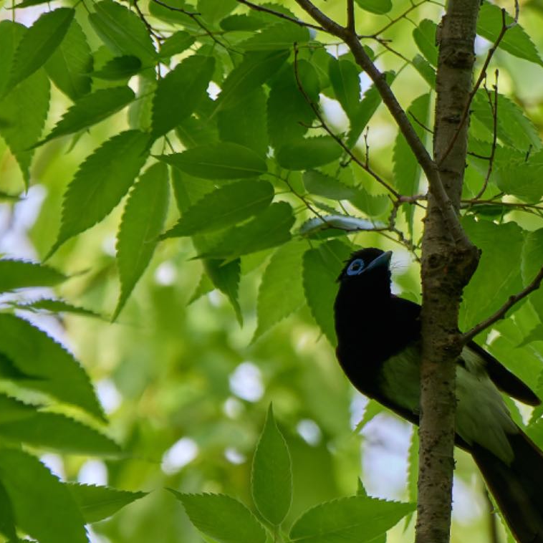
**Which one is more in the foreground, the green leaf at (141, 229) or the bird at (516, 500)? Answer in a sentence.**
The green leaf at (141, 229) and the bird at (516, 500) differ in depth, and the closer of them is the green leaf.

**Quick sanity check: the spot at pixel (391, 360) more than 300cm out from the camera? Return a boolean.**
False

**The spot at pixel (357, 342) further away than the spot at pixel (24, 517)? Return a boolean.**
True

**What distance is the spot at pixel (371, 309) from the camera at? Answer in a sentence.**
The distance from the camera to the spot at pixel (371, 309) is 116.5cm.

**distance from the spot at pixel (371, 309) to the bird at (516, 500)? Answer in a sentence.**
The estimated distance from the bird at (516, 500) to the spot at pixel (371, 309) is 14.4cm.

